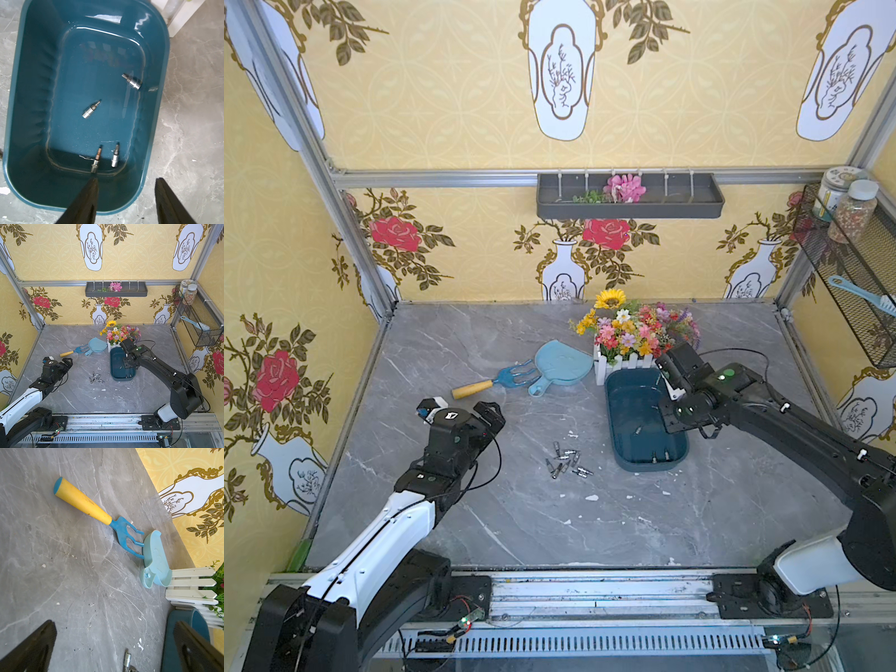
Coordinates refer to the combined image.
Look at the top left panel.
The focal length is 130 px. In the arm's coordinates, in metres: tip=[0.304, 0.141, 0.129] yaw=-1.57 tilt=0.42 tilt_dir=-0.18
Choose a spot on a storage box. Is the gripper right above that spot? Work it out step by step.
Storage box: at (143, 19)
Spot straight below the gripper: (120, 140)
Gap right in the picture ≈ 0.027 m
Gap up in the picture ≈ 0.157 m
Picture right, in the arm's axes = (cos(yaw), sin(yaw)) = (cos(-1.57), sin(-1.57)) = (0.001, -1.000)
Picture up, in the arm's axes = (-sin(yaw), cos(yaw)) = (1.000, 0.001)
Move = gap right × picture right + gap up × picture up = 0.027 × (0.001, -1.000) + 0.157 × (1.000, 0.001) = (0.157, -0.027) m
New position = tip + move = (0.304, 0.141) + (0.157, -0.027) = (0.461, 0.114) m
Distance to move = √(0.157² + (-0.027)²) = 0.159 m
Lined up (within 0.02 m)? 0.159 ≥ 0.02, so no
